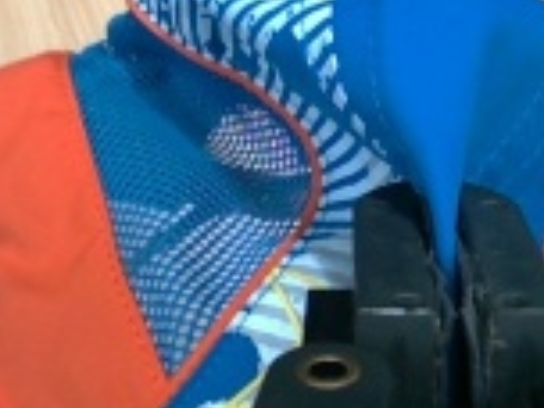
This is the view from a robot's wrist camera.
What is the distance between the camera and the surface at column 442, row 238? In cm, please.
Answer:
8.9 centimetres
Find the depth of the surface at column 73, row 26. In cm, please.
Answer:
43.6 centimetres
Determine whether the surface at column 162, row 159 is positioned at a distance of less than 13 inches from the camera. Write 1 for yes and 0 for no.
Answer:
1
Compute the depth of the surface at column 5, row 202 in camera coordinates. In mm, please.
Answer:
154 millimetres
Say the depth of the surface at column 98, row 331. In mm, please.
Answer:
123 millimetres
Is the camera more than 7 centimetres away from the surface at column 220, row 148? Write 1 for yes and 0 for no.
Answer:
1
